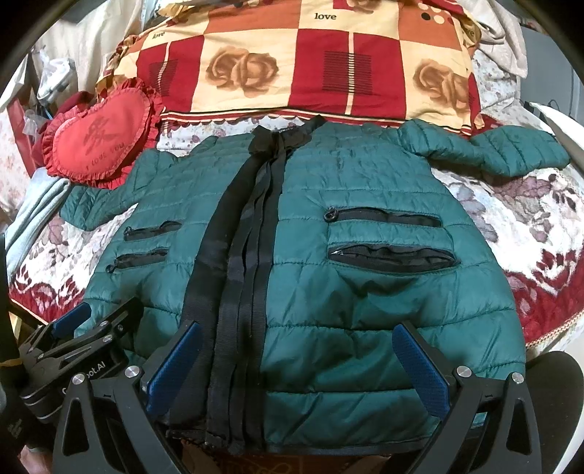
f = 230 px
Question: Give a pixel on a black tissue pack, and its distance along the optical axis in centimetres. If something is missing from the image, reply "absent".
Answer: absent

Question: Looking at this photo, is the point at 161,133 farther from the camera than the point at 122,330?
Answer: yes

